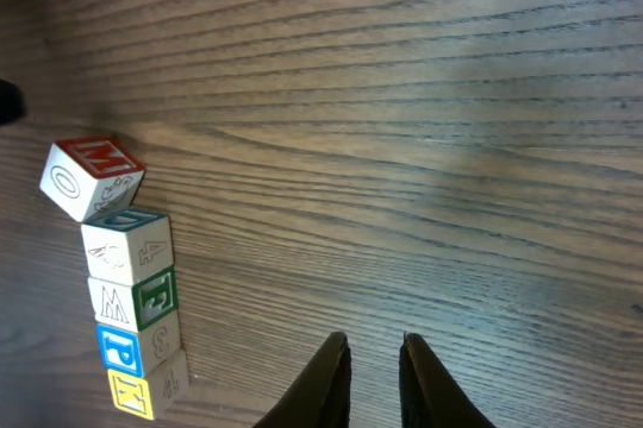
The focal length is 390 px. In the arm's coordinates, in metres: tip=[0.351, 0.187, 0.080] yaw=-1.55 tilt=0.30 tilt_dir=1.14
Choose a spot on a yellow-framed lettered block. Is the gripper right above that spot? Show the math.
Yellow-framed lettered block: pixel (144, 396)
Where the gripper would land: (426, 235)
Offset right in the picture ≈ -0.156 m
Offset up in the picture ≈ -0.108 m
Picture right, in the arm's axes = (cos(yaw), sin(yaw)) = (cos(-1.55), sin(-1.55)) = (0.021, -1.000)
Picture up, in the arm's axes = (-sin(yaw), cos(yaw)) = (1.000, 0.021)
Move = offset right × picture right + offset up × picture up = -0.156 × (0.021, -1.000) + (-0.108) × (1.000, 0.021) = (-0.111, 0.154) m
Target = tip + move = (0.351, 0.187) + (-0.111, 0.154) = (0.240, 0.341) m
Distance to move = √((-0.111)² + 0.154²) = 0.190 m
Lined up (within 0.02 m)? 0.190 ≥ 0.02, so no
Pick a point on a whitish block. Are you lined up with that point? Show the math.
Whitish block: pixel (92, 172)
Where the gripper would land: (426, 235)
Offset right in the picture ≈ -0.162 m
Offset up in the picture ≈ 0.024 m
Picture right, in the arm's axes = (cos(yaw), sin(yaw)) = (cos(-1.55), sin(-1.55)) = (0.021, -1.000)
Picture up, in the arm's axes = (-sin(yaw), cos(yaw)) = (1.000, 0.021)
Move = offset right × picture right + offset up × picture up = -0.162 × (0.021, -1.000) + 0.024 × (1.000, 0.021) = (0.021, 0.163) m
Target = tip + move = (0.351, 0.187) + (0.021, 0.163) = (0.372, 0.350) m
Distance to move = √(0.021² + 0.163²) = 0.164 m
Lined up (within 0.02 m)? 0.164 ≥ 0.02, so no
